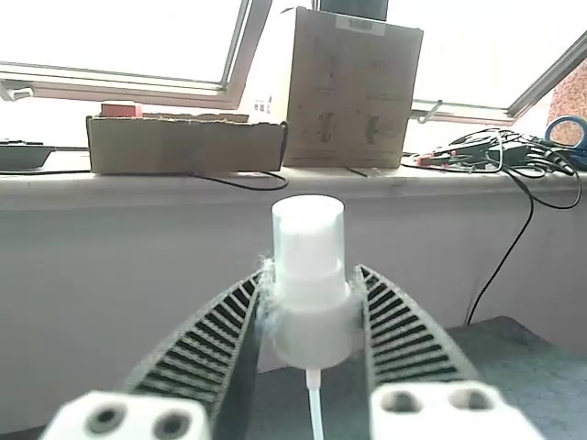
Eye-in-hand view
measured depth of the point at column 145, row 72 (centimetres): 77.5
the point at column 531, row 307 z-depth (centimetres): 82.2
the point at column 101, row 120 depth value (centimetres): 37.7
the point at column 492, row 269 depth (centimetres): 74.1
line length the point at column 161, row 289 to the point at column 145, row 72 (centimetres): 48.8
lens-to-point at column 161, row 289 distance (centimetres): 46.3
